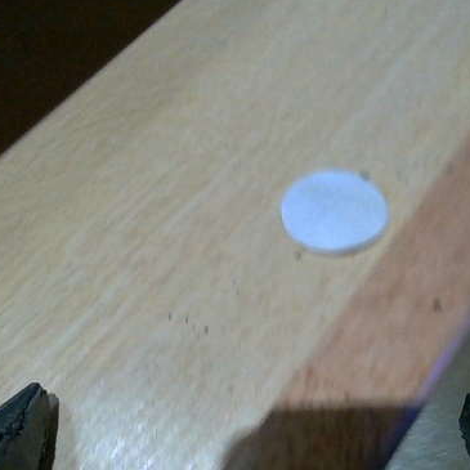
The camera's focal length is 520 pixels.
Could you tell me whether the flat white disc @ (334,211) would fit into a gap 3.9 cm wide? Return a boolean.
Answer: True
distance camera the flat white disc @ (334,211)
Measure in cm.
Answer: 12.3 cm.
